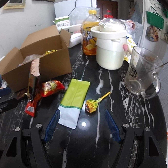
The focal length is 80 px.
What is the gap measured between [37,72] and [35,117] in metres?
0.109

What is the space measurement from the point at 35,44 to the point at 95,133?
0.451m

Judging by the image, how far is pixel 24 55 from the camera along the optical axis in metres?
0.328

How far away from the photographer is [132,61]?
0.149m

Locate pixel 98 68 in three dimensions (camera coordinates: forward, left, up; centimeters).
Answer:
(26.5, -5.0, 5.2)

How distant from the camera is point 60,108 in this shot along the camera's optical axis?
6.41 inches

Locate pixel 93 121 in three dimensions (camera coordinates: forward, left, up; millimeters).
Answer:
(150, -20, -77)

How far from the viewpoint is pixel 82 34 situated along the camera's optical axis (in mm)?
265

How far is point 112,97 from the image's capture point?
7.36 inches

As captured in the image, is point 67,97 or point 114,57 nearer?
point 67,97

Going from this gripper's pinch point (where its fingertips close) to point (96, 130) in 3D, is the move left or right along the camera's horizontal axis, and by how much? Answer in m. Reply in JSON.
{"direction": "right", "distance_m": 0.026}

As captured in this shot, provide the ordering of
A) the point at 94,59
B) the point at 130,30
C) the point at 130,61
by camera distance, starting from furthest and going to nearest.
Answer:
the point at 130,30 → the point at 94,59 → the point at 130,61

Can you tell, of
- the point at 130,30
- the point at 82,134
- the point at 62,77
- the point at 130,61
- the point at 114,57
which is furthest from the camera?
the point at 130,30

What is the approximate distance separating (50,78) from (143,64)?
0.254 meters

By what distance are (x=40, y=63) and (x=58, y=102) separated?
0.114 m

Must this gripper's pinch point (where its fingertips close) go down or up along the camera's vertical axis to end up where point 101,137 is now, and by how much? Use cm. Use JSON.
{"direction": "down", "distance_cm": 5.9}

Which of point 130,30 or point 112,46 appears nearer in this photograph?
point 112,46

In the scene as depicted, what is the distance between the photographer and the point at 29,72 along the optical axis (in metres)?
0.188

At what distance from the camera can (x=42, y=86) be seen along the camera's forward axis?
171 millimetres

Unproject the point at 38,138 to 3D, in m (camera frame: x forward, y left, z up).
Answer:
(0.051, 0.042, -0.049)

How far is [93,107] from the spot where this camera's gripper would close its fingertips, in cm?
3.1

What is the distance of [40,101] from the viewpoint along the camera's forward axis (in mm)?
185

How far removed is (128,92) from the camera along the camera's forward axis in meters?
0.194

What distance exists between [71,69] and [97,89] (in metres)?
0.107

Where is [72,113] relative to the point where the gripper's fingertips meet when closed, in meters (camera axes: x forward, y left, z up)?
(0.027, 0.022, -0.018)

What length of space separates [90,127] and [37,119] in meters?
0.125

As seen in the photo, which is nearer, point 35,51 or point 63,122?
point 63,122
